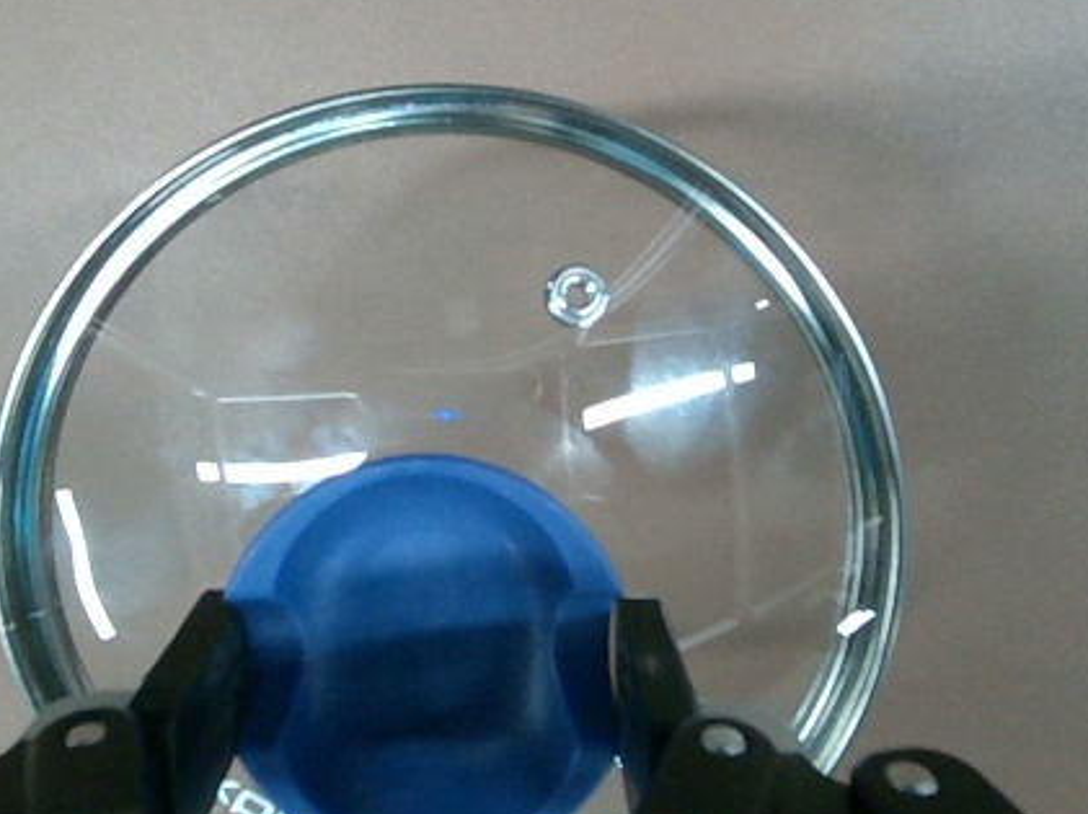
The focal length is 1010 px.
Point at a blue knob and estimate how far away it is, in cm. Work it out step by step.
Location: (425, 644)
Edges: (249, 662), (608, 662)
Apparent size = 608 - 249 = 359 px
Real size ≈ 5.1 cm
Depth = focal length × real size / apparent size = 1010 × 5.1 / 359 = 14.3 cm
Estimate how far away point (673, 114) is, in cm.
30.9
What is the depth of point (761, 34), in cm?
30.4
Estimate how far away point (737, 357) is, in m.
0.313
